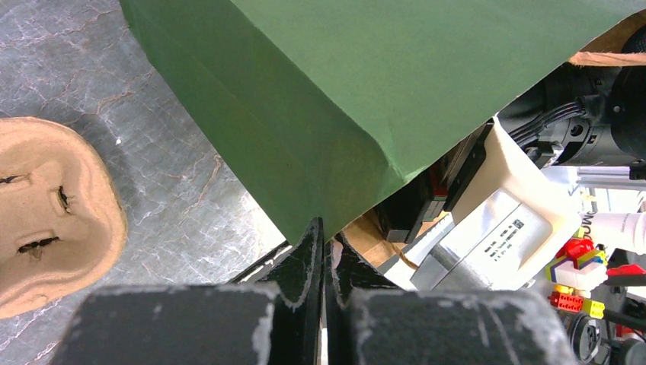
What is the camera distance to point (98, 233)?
21.2 centimetres

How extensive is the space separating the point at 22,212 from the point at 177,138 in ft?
0.39

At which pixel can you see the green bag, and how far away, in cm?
(381, 76), 11.0 cm

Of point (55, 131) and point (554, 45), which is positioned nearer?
point (554, 45)

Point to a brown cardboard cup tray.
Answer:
[53,213]

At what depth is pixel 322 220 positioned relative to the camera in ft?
0.47

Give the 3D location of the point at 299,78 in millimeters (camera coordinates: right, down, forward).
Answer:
(-10, -37, 115)

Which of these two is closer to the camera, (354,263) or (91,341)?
(91,341)

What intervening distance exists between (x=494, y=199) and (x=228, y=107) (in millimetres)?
137

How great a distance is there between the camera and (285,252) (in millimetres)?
355

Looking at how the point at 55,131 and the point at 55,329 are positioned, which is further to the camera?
the point at 55,329

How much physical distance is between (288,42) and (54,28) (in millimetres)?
234

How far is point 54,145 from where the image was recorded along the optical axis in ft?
0.64

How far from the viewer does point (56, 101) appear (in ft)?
0.80

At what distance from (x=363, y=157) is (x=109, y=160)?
24.5 cm

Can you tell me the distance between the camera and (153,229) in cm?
28.5

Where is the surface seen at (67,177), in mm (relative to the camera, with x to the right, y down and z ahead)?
(-173, -4, 216)

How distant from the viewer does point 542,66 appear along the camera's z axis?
0.11m

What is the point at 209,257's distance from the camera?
31.2 cm
